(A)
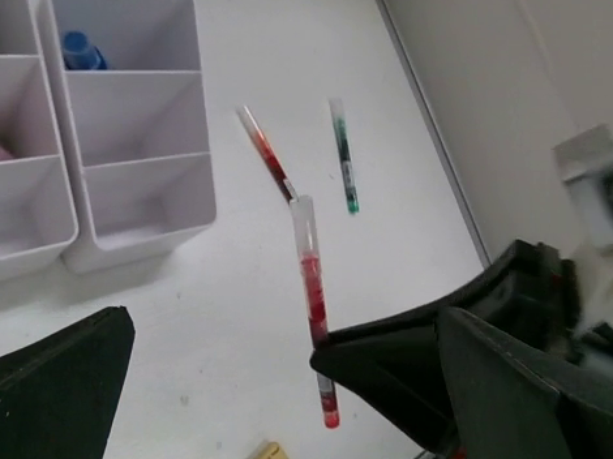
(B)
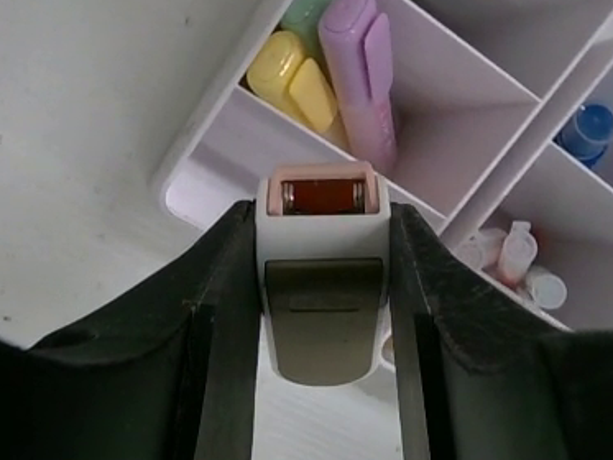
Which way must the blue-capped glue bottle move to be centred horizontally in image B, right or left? left
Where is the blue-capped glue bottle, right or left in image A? left
